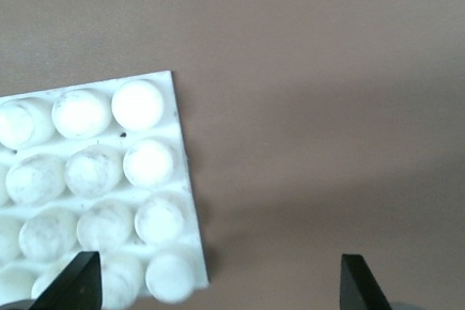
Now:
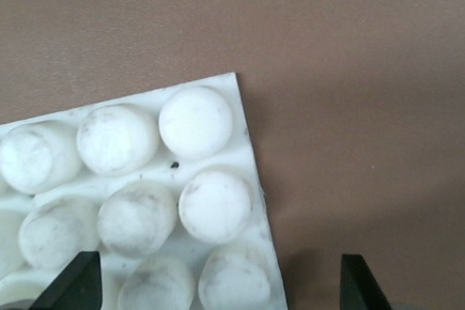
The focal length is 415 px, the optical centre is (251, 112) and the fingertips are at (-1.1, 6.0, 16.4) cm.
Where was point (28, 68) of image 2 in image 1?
[15, 57]
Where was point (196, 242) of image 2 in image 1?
[134, 189]
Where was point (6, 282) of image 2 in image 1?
out of view
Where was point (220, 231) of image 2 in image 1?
[151, 182]
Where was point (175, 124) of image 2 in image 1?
[124, 106]
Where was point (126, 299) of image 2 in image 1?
[82, 227]
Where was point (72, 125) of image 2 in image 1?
[48, 102]
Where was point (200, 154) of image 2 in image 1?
[141, 128]
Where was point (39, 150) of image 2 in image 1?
[24, 118]
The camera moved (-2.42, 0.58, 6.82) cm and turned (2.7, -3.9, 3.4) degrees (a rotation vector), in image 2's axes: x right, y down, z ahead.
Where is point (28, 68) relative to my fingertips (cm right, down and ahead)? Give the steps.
In image 1: (15, 57)
Lens distortion: small, but the shift is too small to rely on once the turn is undone
Estimated depth: about 17.5 cm
Right of the camera = (x - centre x) * depth / focal length = (28 - 251) * 17.5 / 415 = -9.4 cm
Down from the camera = (y - centre y) * depth / focal length = (68 - 112) * 17.5 / 415 = -1.9 cm
From the fingertips = (right, down, depth) - fingertips = (-9.4, -1.9, 17.5) - (-1.1, 6.0, 16.4) = (-8.3, -7.9, 1.1) cm
Would closing now pinch that exact spot? no
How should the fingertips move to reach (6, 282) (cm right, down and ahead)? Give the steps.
In image 1: out of view, so can't triangulate
Estimated depth: about 17.1 cm
Right of the camera = (x - centre x) * depth / focal length = (6 - 251) * 17.1 / 415 = -10.1 cm
Down from the camera = (y - centre y) * depth / focal length = (282 - 112) * 17.1 / 415 = 7.0 cm
From the fingertips = (right, down, depth) - fingertips = (-10.1, 7.0, 17.1) - (-1.1, 6.0, 16.4) = (-9.0, 1.0, 0.7) cm
Would closing now pinch that exact spot? no
